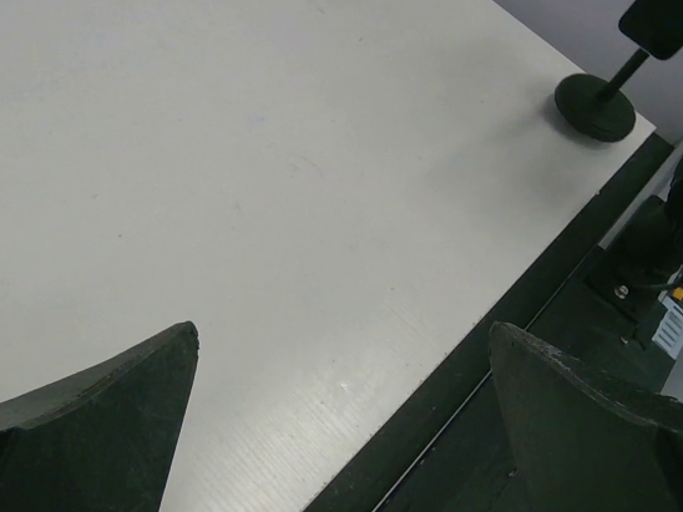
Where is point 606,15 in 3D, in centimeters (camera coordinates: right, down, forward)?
(39.0, -35.4, 72.2)

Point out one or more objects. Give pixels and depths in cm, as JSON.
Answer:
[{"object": "stand", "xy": [593, 105], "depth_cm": 63.0}]

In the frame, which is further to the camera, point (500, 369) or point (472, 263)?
point (472, 263)

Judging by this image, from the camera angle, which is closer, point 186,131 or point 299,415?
point 299,415

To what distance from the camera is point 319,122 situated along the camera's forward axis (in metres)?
0.532

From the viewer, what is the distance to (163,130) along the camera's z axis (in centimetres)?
47.4

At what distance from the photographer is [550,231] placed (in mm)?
534

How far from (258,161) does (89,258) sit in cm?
17.9

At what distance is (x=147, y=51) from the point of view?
0.523 metres

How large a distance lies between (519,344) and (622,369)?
40.4 cm

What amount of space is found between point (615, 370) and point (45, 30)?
652 mm

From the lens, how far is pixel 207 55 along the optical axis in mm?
543

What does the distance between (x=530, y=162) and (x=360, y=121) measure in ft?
0.696

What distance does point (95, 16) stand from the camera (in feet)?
1.743

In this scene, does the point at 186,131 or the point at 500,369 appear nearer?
the point at 500,369

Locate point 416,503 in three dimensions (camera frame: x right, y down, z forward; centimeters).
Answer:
(5.5, 18.0, 34.6)

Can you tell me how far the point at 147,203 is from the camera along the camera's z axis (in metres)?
0.426

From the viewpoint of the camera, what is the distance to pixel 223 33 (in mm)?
570
